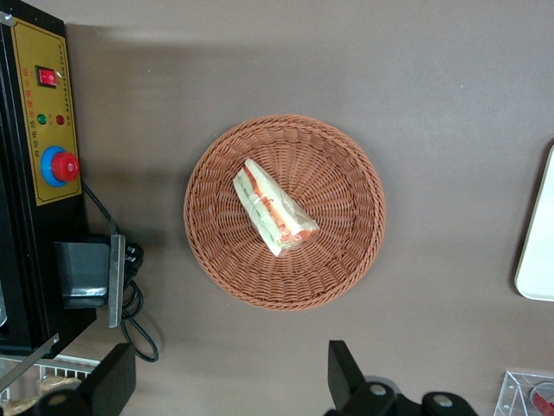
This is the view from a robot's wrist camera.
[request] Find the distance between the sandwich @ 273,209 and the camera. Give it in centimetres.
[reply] 43.4
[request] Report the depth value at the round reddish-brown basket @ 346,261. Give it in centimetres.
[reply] 51.4
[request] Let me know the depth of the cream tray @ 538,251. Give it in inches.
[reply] 20.6
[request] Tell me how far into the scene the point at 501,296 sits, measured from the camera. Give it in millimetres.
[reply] 549
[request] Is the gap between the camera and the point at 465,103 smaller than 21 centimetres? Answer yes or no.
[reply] No
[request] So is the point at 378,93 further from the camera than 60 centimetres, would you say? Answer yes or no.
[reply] No
